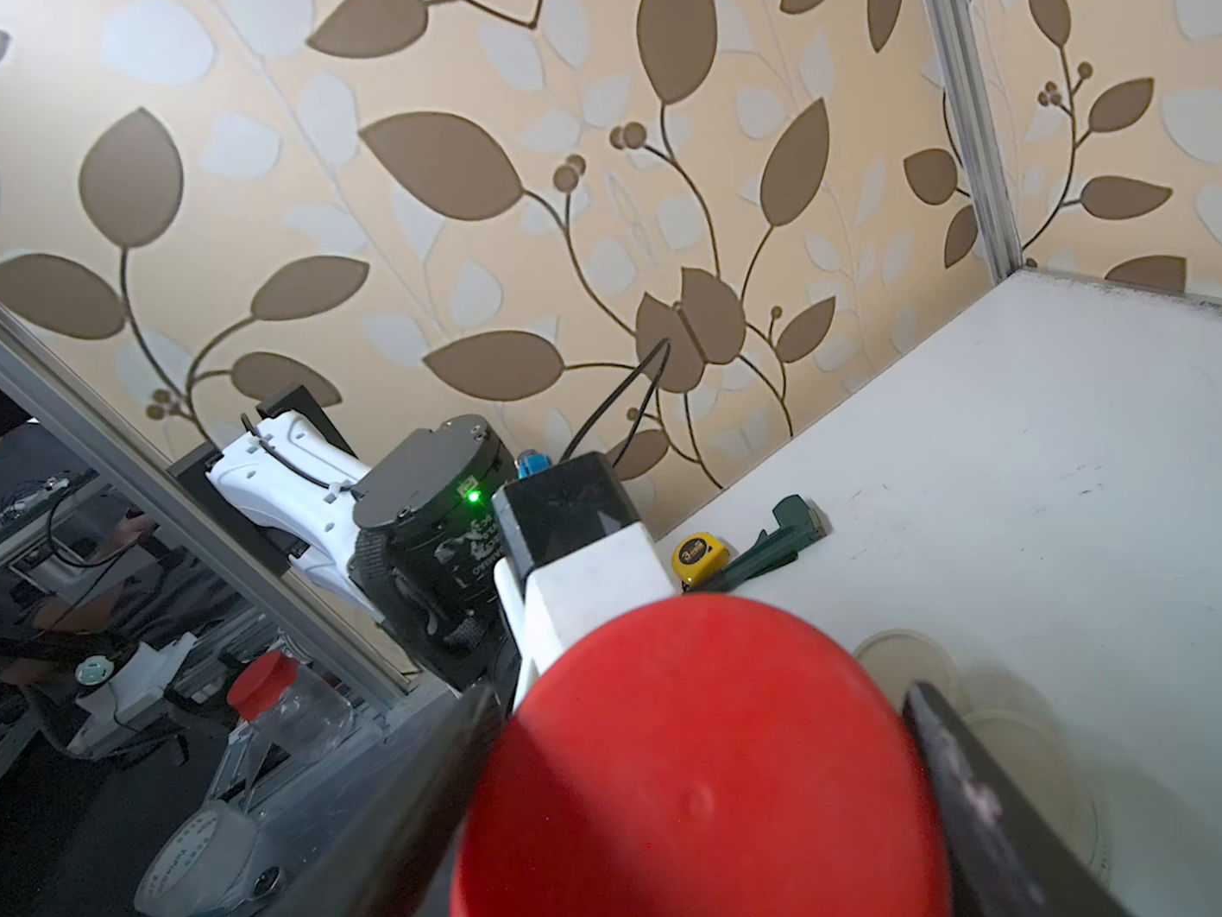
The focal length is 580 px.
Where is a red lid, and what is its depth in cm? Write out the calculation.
Position in the image: (706, 776)
Opposite edges: (491, 756), (917, 756)
Apparent size = 917 − 491 = 426 px
Physical size ≈ 6.0 cm
Depth = focal length × physical size / apparent size = 580 × 6.0 / 426 = 8.2 cm
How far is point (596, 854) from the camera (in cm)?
7.4
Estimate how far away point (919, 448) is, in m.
0.656
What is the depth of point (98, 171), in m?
0.530
